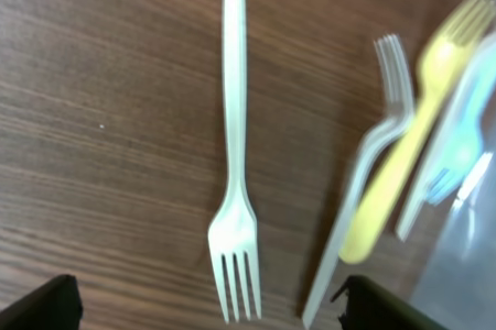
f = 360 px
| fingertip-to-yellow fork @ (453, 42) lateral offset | 13.3 centimeters to the right. |
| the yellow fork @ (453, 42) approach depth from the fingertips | 13.7 centimeters. |
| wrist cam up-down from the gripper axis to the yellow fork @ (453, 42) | 4.7 centimeters up. |
